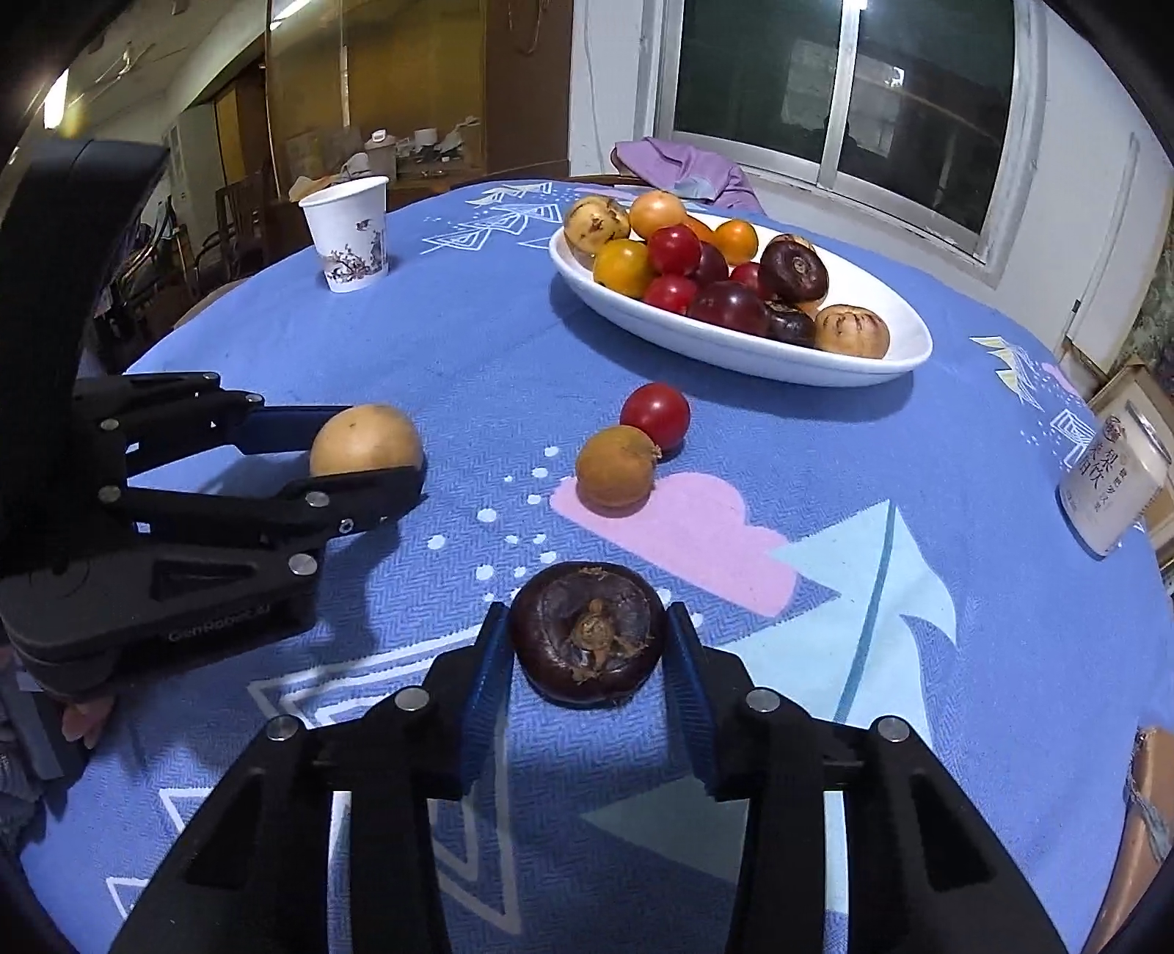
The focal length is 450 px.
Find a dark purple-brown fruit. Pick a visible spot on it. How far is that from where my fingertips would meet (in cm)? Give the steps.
Where the fingertips would meet: at (593, 625), depth ~ 12.9 cm
Dark purple-brown fruit: at (585, 624), depth ~ 11.0 cm
Forward = object depth - fingertip depth = 11.0 - 12.9 = -1.9 cm
Right of the fingertips ~ -0.2 cm
Down from the fingertips ~ -0.6 cm
Distance = sqrt(forward**2 + right**2 + down**2) = sqrt((-1.9)**2 + (-0.2)**2 + (-0.6)**2) = 2.0 cm
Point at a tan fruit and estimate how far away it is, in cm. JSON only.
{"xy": [365, 435], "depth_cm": 14.1}
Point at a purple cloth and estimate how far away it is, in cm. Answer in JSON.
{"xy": [674, 166], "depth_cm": 86.4}
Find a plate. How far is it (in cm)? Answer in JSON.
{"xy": [727, 349], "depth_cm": 17.9}
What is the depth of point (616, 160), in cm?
91.8
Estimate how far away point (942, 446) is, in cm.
19.8
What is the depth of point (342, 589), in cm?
13.5
